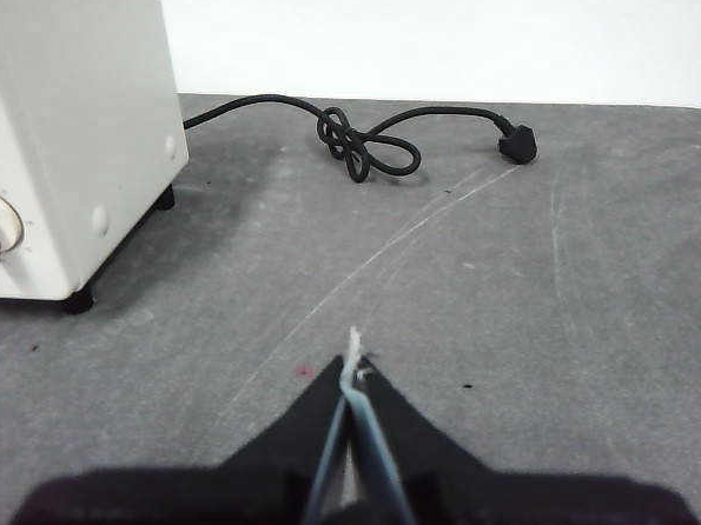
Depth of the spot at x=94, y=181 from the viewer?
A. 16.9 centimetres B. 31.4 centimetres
B.
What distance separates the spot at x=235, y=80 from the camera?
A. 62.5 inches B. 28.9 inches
B.
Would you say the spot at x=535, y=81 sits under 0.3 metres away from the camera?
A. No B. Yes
A.
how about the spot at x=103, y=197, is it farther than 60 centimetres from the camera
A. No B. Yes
A.
